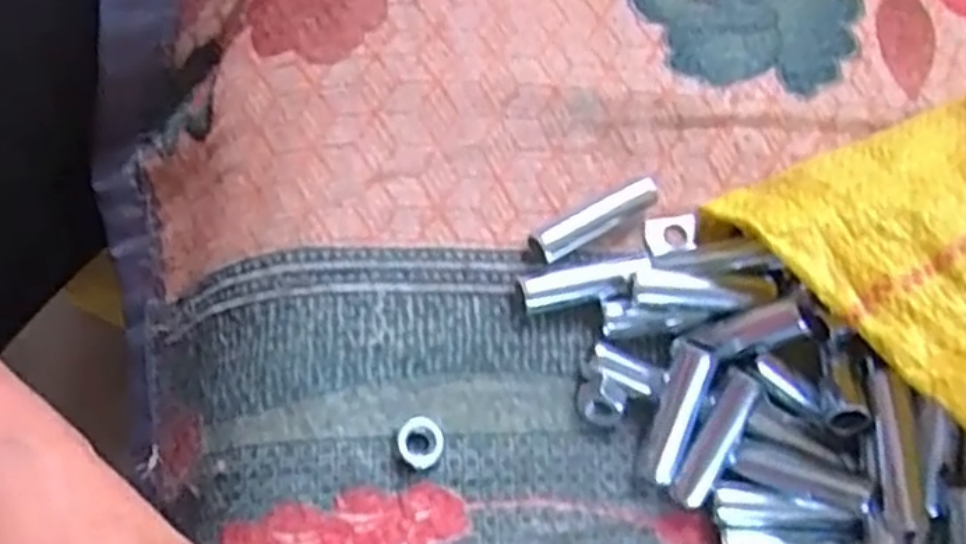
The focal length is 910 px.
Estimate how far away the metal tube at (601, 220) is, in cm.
28.2
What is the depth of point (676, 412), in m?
0.260
